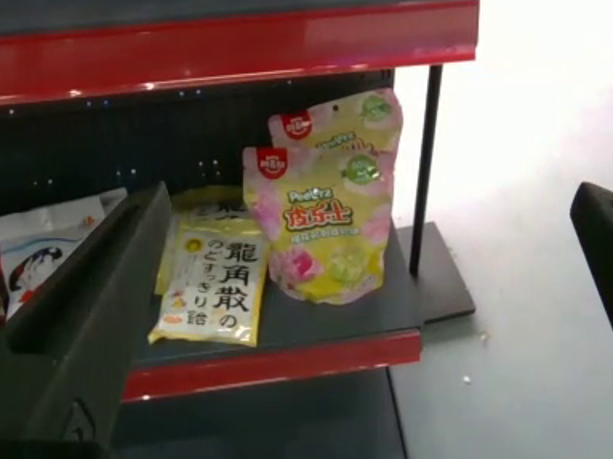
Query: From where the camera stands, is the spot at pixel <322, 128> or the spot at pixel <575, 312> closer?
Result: spot at pixel <322, 128>
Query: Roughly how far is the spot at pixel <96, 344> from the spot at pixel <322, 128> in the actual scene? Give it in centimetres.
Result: 57.3
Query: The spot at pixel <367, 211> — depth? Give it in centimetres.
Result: 59.5
